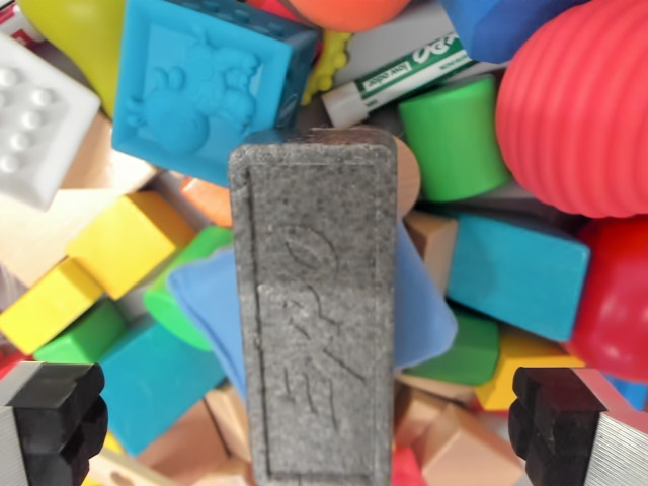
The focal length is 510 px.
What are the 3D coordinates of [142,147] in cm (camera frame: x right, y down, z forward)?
(-6.7, -3.5, 18.4)

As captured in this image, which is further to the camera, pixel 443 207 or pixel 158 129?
pixel 443 207

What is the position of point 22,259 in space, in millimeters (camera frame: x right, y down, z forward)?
(-149, 7, 249)

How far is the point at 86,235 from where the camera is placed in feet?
0.770

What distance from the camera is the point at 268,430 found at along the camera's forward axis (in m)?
0.182

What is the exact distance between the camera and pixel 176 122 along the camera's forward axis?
0.586 feet

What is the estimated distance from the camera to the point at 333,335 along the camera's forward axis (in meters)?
0.168

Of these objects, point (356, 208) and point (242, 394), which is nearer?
point (356, 208)

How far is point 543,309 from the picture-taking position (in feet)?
0.736

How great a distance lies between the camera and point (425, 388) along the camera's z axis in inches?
11.11

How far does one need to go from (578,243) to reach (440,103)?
0.265 ft

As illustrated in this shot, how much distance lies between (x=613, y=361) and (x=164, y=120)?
0.668 ft

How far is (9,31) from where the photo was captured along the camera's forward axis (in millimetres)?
229

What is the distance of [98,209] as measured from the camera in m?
0.242

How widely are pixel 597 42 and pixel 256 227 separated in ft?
0.409

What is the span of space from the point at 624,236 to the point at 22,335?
270 millimetres

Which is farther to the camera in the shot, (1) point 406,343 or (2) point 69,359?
(2) point 69,359

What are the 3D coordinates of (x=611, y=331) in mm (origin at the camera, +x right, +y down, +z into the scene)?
(115, 36, 213)

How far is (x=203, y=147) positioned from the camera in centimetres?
18.2

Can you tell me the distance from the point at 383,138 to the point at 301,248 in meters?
0.042

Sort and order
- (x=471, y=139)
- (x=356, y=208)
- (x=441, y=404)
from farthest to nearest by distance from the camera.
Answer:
1. (x=441, y=404)
2. (x=471, y=139)
3. (x=356, y=208)

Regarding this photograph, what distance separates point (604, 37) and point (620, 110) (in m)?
0.025

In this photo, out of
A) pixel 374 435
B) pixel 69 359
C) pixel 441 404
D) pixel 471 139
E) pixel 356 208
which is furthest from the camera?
pixel 441 404
